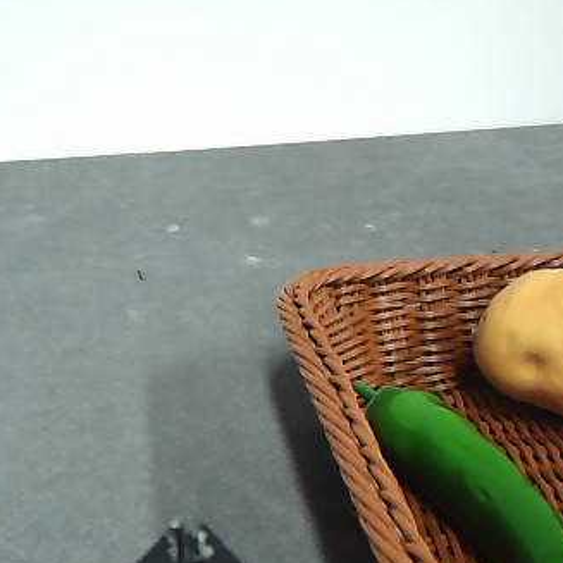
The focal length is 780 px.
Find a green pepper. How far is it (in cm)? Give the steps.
Pixel: (438, 451)
Edges: (471, 544), (541, 495)
Apparent size = sqrt((541 - 471)^2 + (544 - 495)^2) = 85 px
True size: about 2.8 cm
Depth = focal length * true size / apparent size = 780 * 2.8 / 85 = 25.7 cm
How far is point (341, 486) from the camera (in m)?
0.320
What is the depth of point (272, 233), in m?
0.555
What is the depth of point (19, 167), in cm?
70.4
